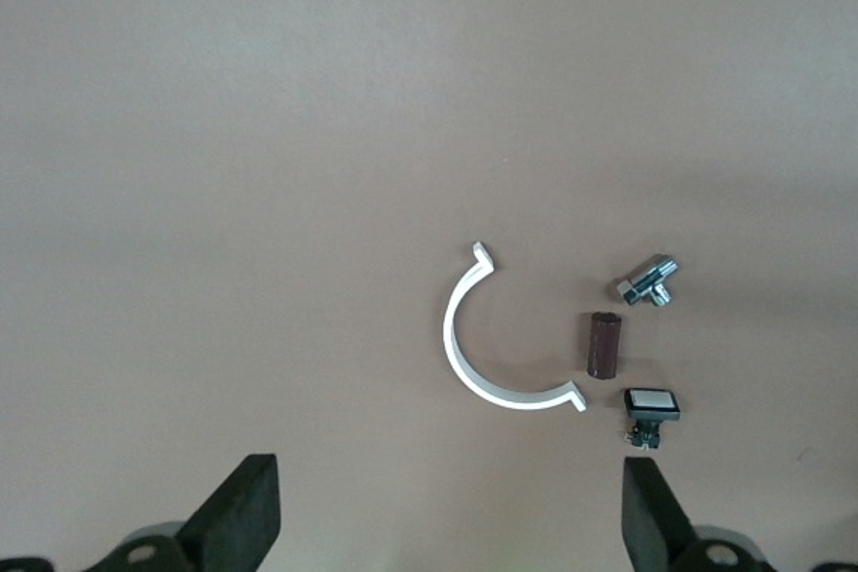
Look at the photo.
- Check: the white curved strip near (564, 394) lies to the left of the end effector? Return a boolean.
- false
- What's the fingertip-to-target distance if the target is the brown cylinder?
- 41.6 centimetres
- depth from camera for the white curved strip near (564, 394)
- 58.8 centimetres
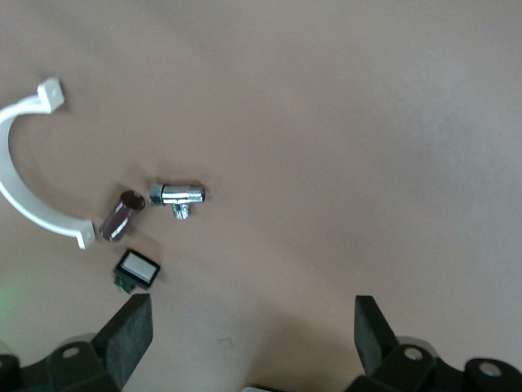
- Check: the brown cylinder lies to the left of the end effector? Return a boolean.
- true
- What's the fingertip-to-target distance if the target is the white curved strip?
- 30.5 centimetres
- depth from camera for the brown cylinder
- 38.6 centimetres
